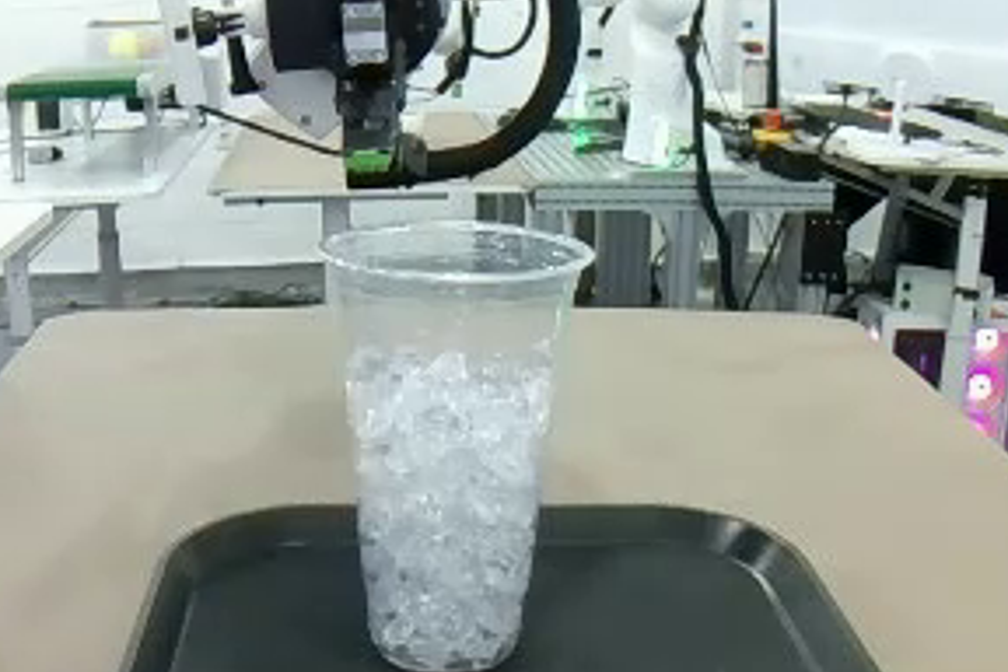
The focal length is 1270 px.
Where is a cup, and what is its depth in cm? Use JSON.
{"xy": [453, 309], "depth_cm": 38.5}
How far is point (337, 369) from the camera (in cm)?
75.7
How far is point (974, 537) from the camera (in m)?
0.558
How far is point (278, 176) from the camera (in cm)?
230.6
